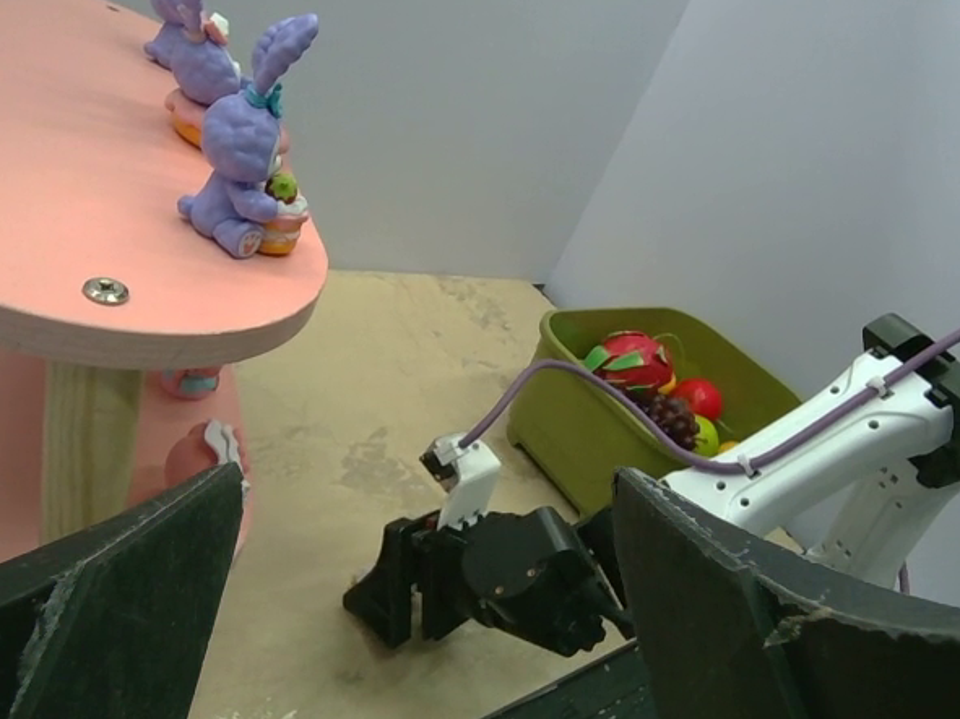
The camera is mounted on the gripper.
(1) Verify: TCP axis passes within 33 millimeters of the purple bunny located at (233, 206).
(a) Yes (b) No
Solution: b
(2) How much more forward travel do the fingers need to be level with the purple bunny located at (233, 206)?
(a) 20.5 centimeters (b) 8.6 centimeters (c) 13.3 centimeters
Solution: c
